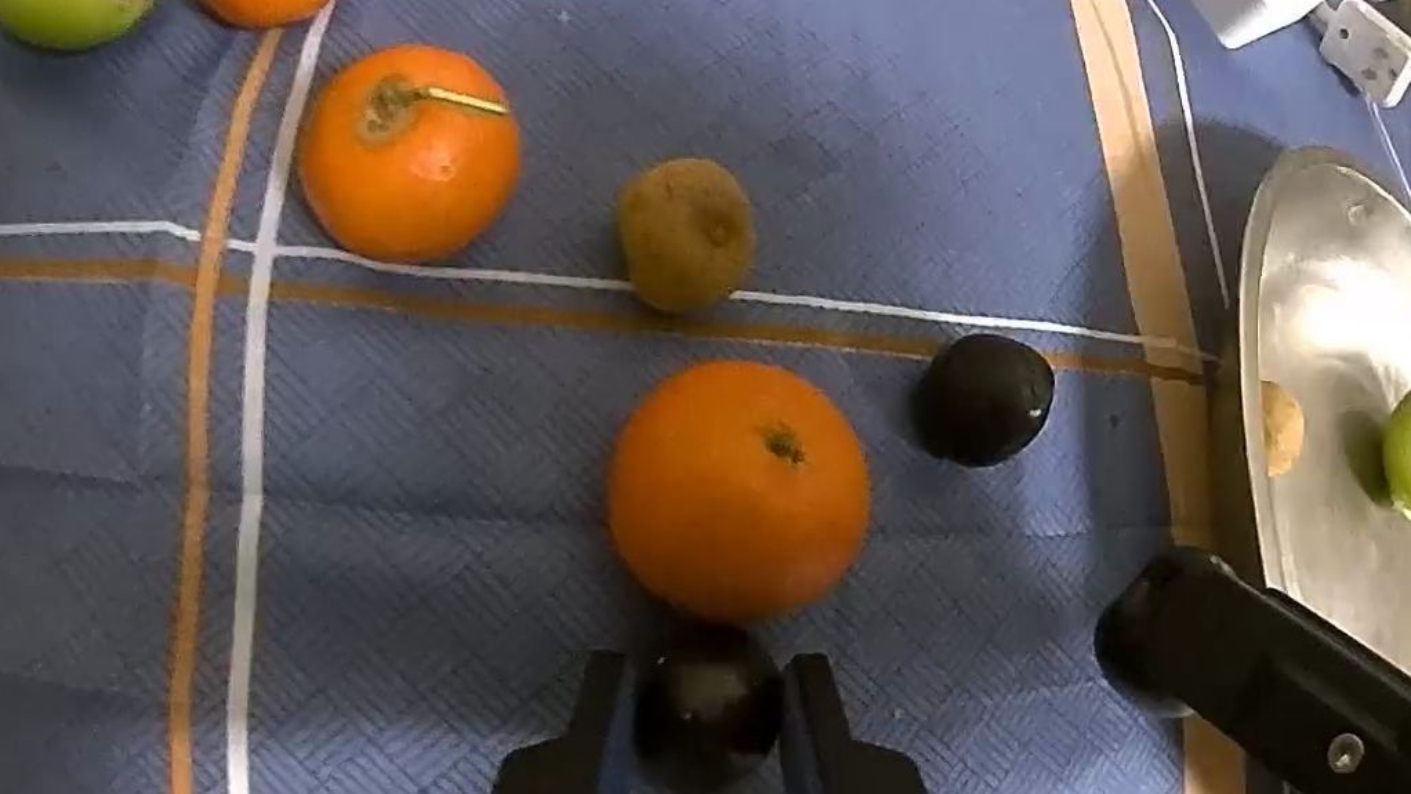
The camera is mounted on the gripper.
If this image were a map with north pointing up, which of the kiwi or the large orange @ [736, 490] would lie further north?
Answer:
the kiwi
Which of the large orange @ [736, 490] or the dark plum leaves more empty space between itself and the bottom of the image?
Answer:
the large orange
If you spun the picture half a turn, which of the kiwi or the dark plum would sit lower in the frame?
Answer:
the kiwi
